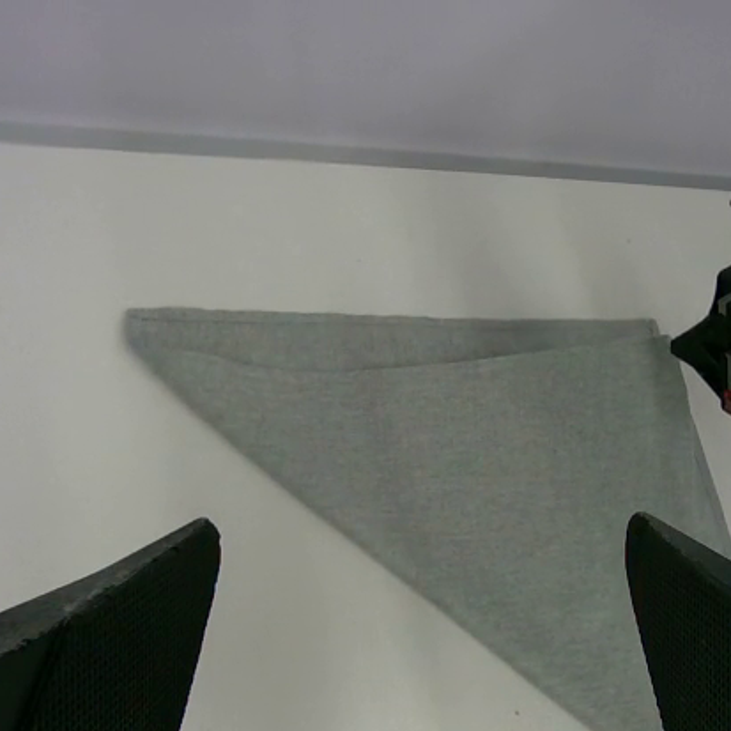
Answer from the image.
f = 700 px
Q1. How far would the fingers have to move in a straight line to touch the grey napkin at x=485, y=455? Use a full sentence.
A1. Measured from the fingertips, the grey napkin is 0.424 metres away.

